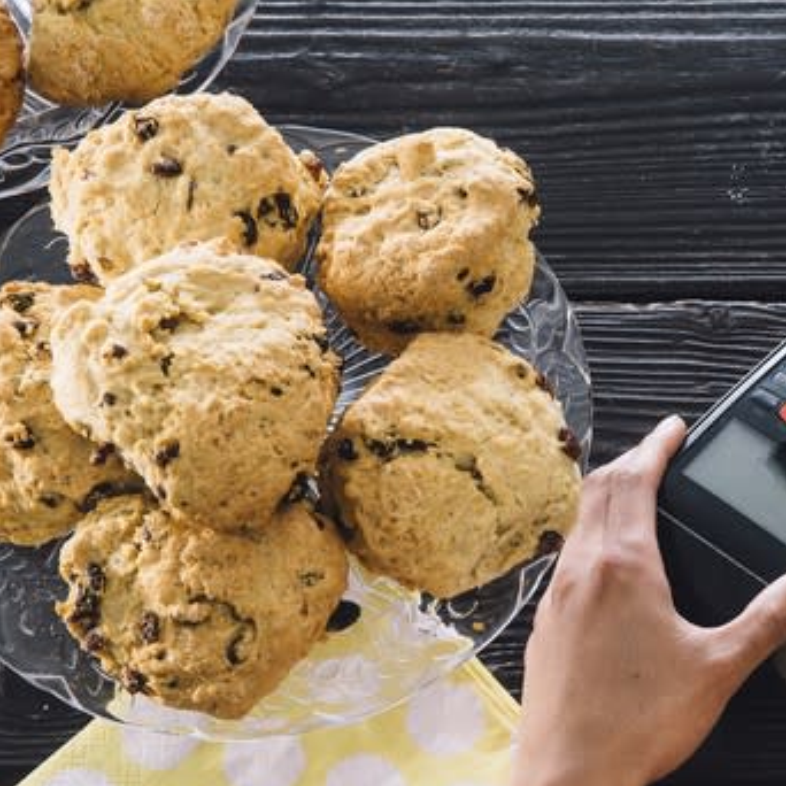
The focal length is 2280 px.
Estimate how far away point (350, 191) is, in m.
0.916
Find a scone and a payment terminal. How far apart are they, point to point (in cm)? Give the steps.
Scone: pixel (203, 380), depth: about 84.0 cm
Payment terminal: pixel (754, 481), depth: about 104.6 cm
Gap across the image: about 21.9 cm
Depth gap = 104.6 - 84.0 = 20.6 cm
Straight-line distance = sqrt(gap across the image^2 + depth gap^2) = sqrt(21.9^2 + 20.6^2) = 30.1 cm
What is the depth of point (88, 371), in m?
0.848
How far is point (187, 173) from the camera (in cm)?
89.1
